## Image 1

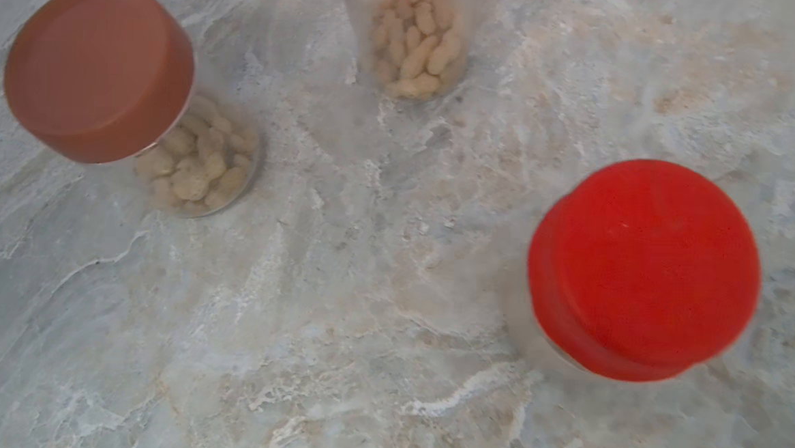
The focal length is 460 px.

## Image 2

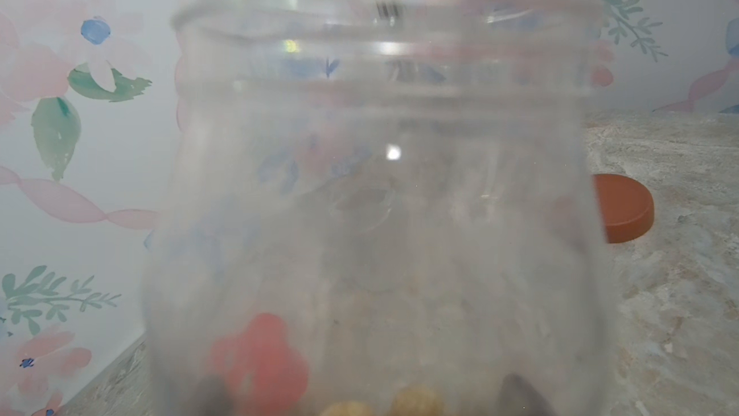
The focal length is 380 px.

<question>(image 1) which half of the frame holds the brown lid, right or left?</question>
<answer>Left.</answer>
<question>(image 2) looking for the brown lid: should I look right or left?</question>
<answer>Right.</answer>
